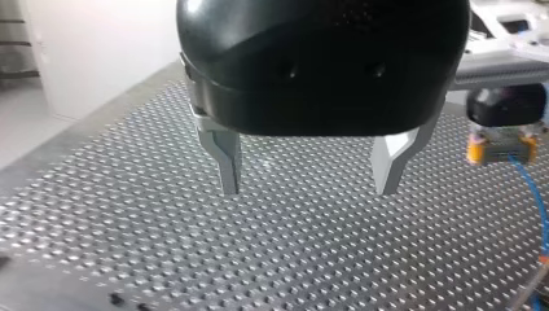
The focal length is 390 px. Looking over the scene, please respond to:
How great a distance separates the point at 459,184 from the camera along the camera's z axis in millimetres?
603

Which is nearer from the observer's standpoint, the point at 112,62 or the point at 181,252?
the point at 181,252

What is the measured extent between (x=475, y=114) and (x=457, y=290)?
0.634 ft

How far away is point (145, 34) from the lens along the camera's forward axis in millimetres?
1489

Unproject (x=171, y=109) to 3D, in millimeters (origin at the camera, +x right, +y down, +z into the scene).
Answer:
(-191, -104, 701)

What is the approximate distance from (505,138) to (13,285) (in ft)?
1.71

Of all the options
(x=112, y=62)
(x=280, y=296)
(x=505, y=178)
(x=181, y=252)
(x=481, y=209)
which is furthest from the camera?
(x=112, y=62)

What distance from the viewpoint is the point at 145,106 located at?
2.298 feet

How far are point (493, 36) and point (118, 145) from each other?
50.4 centimetres

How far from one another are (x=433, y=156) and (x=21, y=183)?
61.0 cm

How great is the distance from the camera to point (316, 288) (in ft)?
1.36

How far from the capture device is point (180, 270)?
418 millimetres

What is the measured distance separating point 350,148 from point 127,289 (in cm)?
40.8

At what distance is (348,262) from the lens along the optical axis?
45.0 cm

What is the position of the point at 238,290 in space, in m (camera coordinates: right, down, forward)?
(-0.041, 0.126, 0.404)

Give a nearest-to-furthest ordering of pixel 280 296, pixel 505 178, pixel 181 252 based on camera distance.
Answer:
pixel 280 296, pixel 181 252, pixel 505 178

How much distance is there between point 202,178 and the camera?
551 mm

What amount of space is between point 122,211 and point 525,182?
599 mm

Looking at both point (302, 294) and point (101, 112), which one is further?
point (101, 112)

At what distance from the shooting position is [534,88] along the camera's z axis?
1.213 feet

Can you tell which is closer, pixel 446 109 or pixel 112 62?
pixel 446 109

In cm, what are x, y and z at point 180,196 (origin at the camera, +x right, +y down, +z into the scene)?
(-12.9, 3.7, 51.5)

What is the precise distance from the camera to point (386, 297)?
416 millimetres
